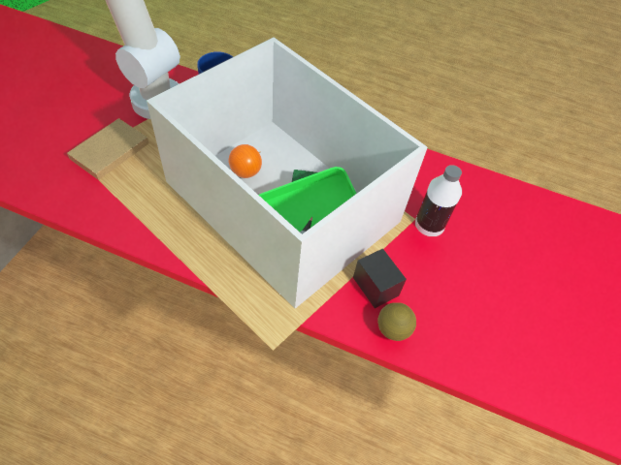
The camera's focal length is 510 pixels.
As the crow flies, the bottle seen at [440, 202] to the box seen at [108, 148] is 0.702 m.
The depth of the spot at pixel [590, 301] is 0.992 m.
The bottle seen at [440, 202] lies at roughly 0.967 m from the camera.
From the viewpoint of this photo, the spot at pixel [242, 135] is 1.157 m away.
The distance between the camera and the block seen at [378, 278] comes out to 0.913 m.
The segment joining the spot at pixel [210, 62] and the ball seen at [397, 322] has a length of 0.747 m.
